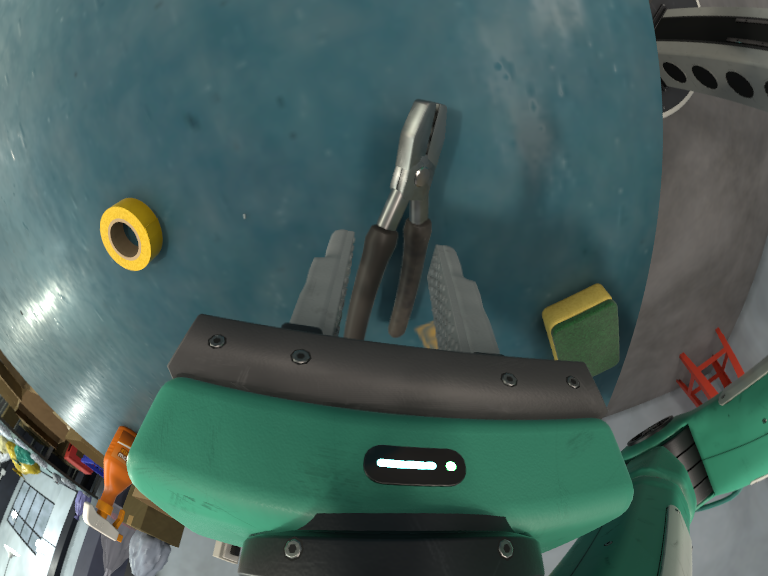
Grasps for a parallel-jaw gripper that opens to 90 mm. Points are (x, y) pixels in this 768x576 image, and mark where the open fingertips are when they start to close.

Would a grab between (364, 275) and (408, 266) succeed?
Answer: No

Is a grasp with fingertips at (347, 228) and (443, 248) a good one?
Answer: Yes

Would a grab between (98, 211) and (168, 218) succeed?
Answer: Yes

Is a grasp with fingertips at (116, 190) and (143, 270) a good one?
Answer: Yes

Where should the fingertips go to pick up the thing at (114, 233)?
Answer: [[110, 193], [159, 268]]

